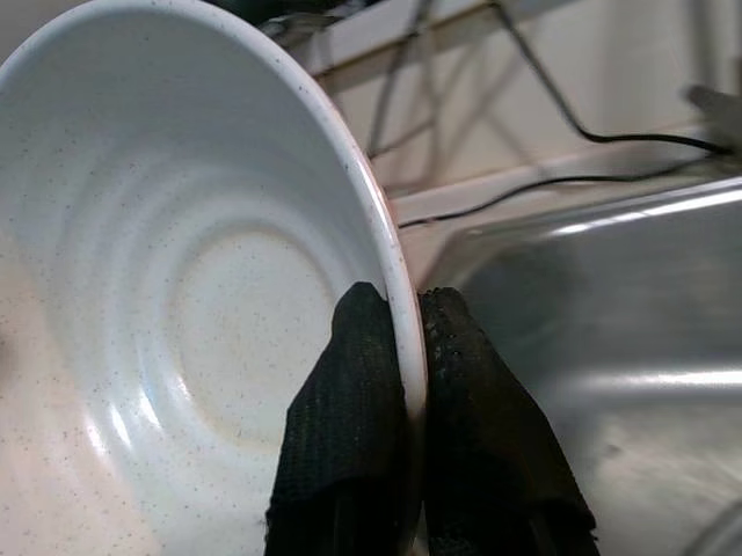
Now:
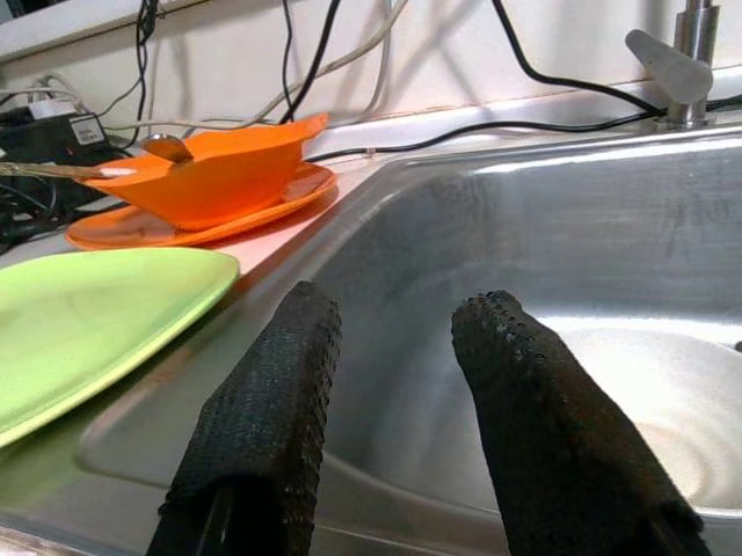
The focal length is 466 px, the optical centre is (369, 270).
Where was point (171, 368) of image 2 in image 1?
hidden
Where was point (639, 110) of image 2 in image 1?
[702, 151]
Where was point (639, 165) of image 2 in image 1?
[716, 212]
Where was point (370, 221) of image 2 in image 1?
hidden
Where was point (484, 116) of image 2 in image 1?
[538, 173]
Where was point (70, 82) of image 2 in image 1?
hidden
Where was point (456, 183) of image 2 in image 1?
[527, 251]
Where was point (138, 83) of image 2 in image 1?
hidden
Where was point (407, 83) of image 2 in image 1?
[458, 152]
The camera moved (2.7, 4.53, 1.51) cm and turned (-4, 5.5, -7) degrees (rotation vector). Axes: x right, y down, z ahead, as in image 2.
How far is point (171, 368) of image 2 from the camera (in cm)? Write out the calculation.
Same point in image 1: hidden, so can't triangulate
Estimated depth ≈ 18.1 cm
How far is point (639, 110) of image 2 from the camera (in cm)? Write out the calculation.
Same point in image 1: (702, 151)
Lens distortion: small
Corrected for the turn = (702, 151) rotated by (4, -5.5, 7) degrees = (657, 162)
Parallax in y = 162 - 110 = 52 px
Pixels from centre = 162 - 270 = -108 px
Depth = (focal length × move down - pixels from centre × move ahead) / parallax = (466 × 4.53 - (-108) × 1.51) / 52 = (2110.98 - (-163.08)) / 52 = 2274.06 / 52 = 43.7 cm
